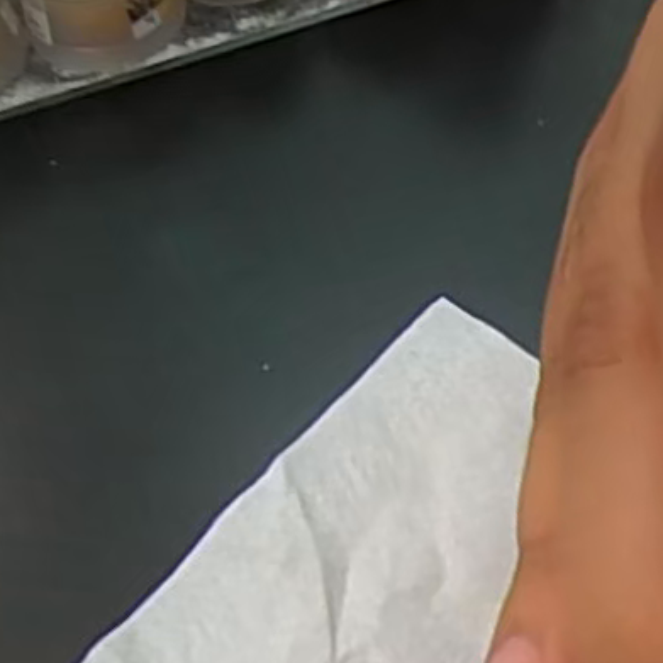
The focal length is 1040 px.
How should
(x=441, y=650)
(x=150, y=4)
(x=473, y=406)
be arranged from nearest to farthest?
(x=441, y=650) → (x=473, y=406) → (x=150, y=4)

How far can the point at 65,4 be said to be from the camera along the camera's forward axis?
0.21 metres

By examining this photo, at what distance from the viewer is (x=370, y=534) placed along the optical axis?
17.2 cm

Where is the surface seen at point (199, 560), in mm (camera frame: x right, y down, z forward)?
(-21, 37, 170)

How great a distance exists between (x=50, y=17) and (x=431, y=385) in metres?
0.11

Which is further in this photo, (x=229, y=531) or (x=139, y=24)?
(x=139, y=24)

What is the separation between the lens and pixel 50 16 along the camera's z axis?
8.57 inches

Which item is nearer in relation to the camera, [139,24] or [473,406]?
[473,406]

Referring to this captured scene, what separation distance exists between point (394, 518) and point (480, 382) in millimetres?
29

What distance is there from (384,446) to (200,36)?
0.349 ft

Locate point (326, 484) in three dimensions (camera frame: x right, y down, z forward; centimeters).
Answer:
(-0.1, 2.6, 17.6)

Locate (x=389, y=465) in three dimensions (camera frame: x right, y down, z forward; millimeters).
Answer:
(10, 23, 178)

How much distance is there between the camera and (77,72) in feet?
0.74

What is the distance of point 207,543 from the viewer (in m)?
0.17

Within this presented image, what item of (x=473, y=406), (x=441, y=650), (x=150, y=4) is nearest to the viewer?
(x=441, y=650)

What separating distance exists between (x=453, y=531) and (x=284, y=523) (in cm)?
2.8

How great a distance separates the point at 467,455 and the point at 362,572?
0.090 feet

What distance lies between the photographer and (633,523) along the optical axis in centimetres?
8.1

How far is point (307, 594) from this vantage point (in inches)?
6.45

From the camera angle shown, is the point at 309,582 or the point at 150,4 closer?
the point at 309,582

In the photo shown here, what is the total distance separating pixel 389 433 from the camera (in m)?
0.18

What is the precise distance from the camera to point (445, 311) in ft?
0.63
